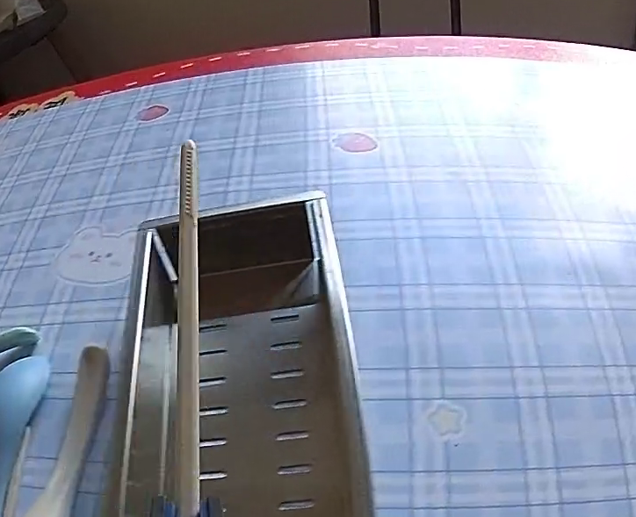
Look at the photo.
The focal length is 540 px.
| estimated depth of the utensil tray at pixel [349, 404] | 0.19 meters |
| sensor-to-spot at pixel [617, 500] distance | 0.19 meters |
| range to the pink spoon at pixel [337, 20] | No pink spoon in view |
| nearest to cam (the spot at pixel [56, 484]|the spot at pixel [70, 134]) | The spot at pixel [56, 484] |
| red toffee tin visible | NO |
